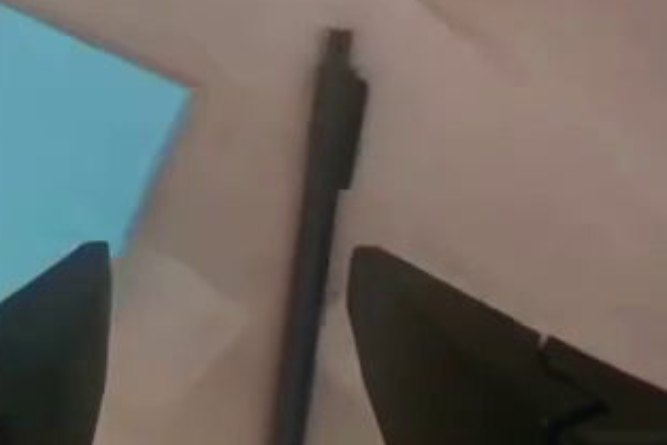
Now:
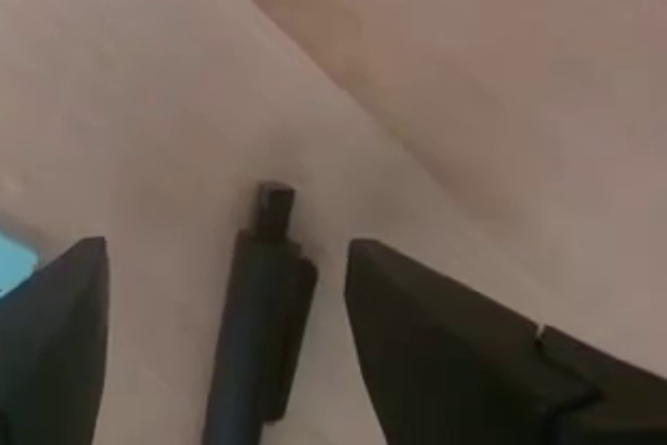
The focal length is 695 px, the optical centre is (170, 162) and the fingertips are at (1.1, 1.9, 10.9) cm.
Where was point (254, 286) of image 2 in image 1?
[329, 96]
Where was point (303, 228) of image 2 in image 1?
[358, 57]
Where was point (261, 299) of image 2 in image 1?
[334, 104]
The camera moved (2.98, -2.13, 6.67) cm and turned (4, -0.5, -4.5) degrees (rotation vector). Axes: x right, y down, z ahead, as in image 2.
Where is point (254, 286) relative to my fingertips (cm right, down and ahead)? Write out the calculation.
Same point in image 1: (329, 96)
Lens distortion: small
With the camera's turn undone = (329, 96) rotated by (-4, 0.5, 4.5) degrees = (338, 157)
Shift in y = 157 - 286 = -129 px
Pixels from centre = 157 - 162 = -5 px
Depth = (focal length * move down - pixels from centre * move ahead) / shift = (695 * (-2.13) - (-5) * 6.67) / (-129) = (-1480.35 - (-33.35)) / (-129) = -1447 / (-129) = 11.2 cm
Right of the camera = (x - centre x) * depth / focal length = (254 - 170) * 11.2 / 695 = 1.4 cm
Down from the camera = (y - centre y) * depth / focal length = (286 - 162) * 11.2 / 695 = 2.0 cm
From the fingertips = (right, down, depth) - fingertips = (1.4, 2.0, 11.2) - (1.1, 1.9, 10.9) = (0.3, 0.1, 0.3) cm
Between the fingers? yes
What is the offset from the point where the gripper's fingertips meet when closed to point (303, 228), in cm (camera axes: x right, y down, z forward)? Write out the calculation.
Same point in image 1: (358, 57)
Lens distortion: small
With the camera's turn undone = (358, 57) rotated by (-4, 0.5, 4.5) degrees = (369, 121)
Shift in y = 121 - 228 = -107 px
Pixels from centre = 121 - 162 = -41 px
Depth = (focal length * move down - pixels from centre * move ahead) / shift = (695 * (-2.13) - (-41) * 6.67) / (-107) = (-1480.35 - (-273.47)) / (-107) = -1206.88 / (-107) = 11.3 cm
Right of the camera = (x - centre x) * depth / focal length = (303 - 170) * 11.3 / 695 = 2.2 cm
Down from the camera = (y - centre y) * depth / focal length = (228 - 162) * 11.3 / 695 = 1.1 cm
From the fingertips = (right, down, depth) - fingertips = (2.2, 1.1, 11.3) - (1.1, 1.9, 10.9) = (1.1, -0.8, 0.4) cm
Between the fingers? maybe
